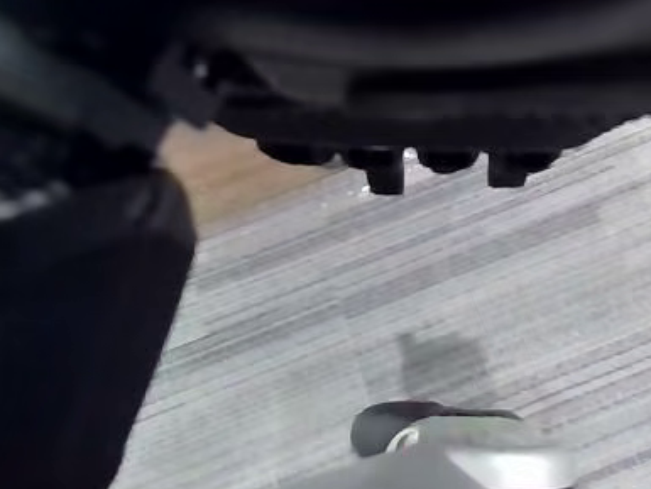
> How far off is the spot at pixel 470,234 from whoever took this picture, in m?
About 0.629 m
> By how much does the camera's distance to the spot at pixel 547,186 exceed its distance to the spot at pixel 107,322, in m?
About 0.572 m
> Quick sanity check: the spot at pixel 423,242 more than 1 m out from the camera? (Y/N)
N
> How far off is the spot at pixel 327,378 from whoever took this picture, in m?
About 0.619 m
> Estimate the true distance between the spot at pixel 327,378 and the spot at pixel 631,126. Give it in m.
About 0.500 m
